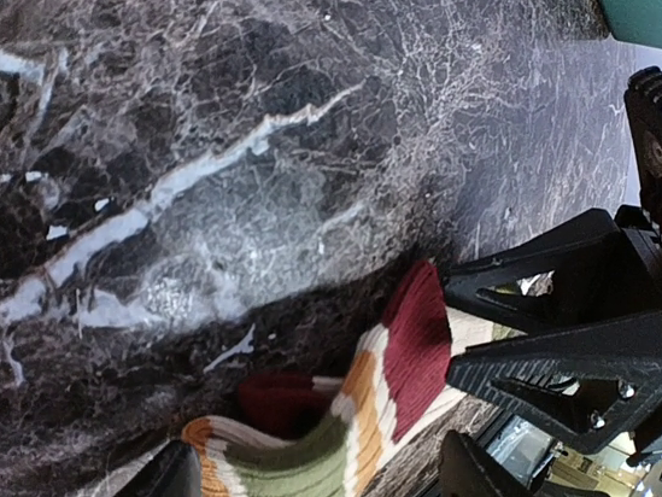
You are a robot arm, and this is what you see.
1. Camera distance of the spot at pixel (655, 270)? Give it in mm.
120 millimetres
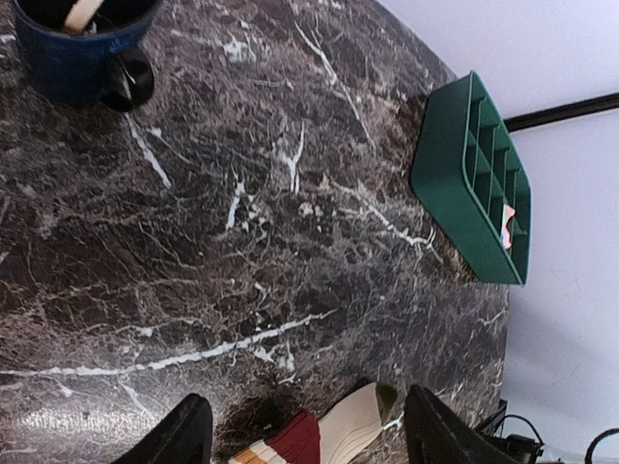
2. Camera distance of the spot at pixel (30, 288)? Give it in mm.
155 millimetres
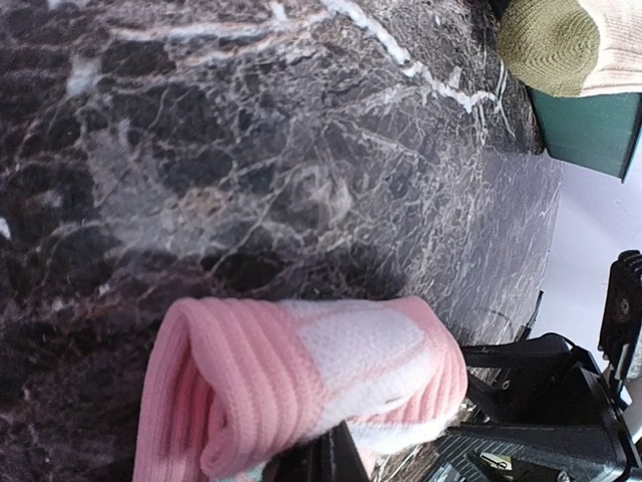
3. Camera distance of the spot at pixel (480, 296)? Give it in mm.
204 millimetres
